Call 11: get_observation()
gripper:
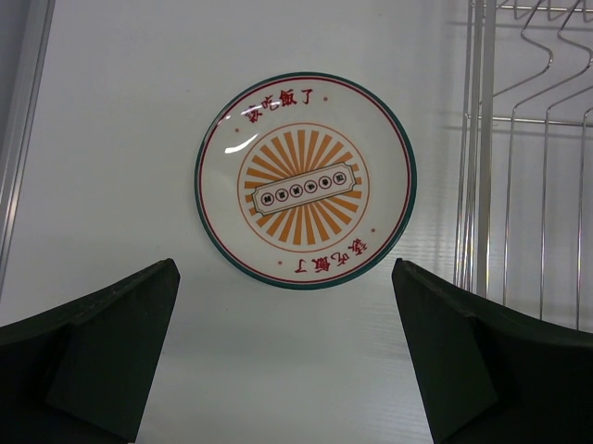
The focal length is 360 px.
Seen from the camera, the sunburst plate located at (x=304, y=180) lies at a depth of 0.345 metres.
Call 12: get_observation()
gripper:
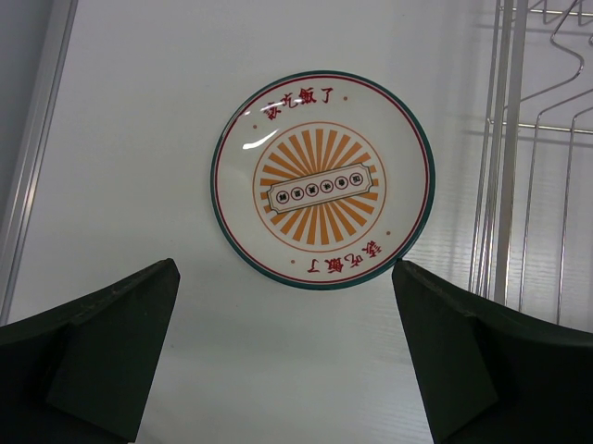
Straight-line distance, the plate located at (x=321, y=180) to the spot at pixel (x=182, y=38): 0.211 metres.
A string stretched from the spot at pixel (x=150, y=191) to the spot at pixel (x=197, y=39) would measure 0.165 metres.
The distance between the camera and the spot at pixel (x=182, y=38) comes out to 0.374 metres.
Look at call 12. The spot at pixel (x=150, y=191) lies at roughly 0.357 metres from the camera.
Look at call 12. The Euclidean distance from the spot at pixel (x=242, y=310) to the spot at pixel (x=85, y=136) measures 0.240 metres.
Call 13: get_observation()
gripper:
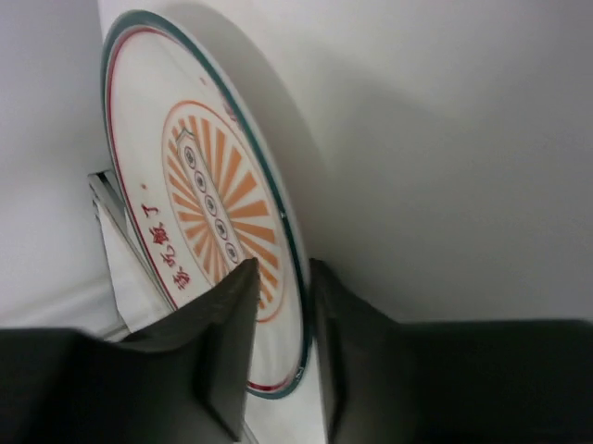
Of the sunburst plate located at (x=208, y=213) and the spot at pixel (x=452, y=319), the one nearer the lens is the spot at pixel (x=452, y=319).
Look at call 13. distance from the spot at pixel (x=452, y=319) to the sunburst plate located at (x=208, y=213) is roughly 0.132 metres
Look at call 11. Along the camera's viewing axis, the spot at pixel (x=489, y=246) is 0.330 metres out.
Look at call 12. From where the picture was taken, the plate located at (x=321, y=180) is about 0.342 metres away.
